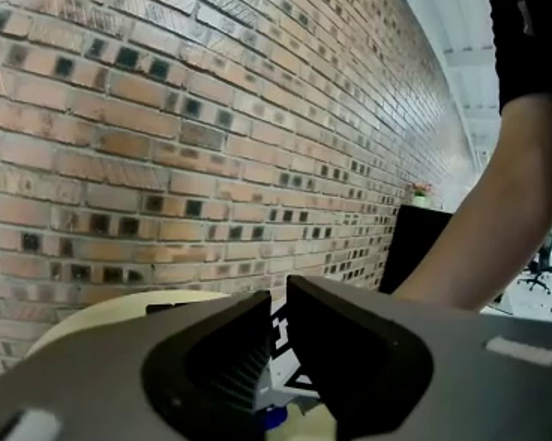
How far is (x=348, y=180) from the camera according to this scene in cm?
98.2

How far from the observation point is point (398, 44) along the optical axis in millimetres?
1017

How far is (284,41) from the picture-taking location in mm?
564

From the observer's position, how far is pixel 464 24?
4.455ft

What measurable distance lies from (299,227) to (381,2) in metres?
1.33

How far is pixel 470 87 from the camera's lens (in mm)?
2329

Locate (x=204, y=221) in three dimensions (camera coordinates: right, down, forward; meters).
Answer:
(-0.189, 0.005, 0.595)

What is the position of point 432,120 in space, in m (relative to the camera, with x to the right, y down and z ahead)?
(1.437, -0.845, 1.658)

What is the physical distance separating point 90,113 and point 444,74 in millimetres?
2992

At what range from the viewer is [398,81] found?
43.11 inches

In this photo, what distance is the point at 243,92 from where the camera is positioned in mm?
545

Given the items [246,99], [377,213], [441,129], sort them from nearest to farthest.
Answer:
[246,99], [377,213], [441,129]

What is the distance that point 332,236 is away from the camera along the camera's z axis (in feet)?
3.30

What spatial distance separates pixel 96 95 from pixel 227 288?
0.62 m

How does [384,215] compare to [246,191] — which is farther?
[384,215]

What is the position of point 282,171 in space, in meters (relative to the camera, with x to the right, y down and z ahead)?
(0.022, -0.156, 0.716)

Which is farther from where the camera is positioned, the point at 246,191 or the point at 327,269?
the point at 327,269

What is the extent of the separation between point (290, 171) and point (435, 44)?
2.21 m

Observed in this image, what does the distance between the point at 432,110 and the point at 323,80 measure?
1.60 metres

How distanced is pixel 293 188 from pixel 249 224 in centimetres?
19.9

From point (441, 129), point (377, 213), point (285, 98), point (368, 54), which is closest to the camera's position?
point (285, 98)

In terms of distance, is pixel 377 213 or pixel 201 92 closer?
pixel 201 92

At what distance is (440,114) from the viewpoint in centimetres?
181.1
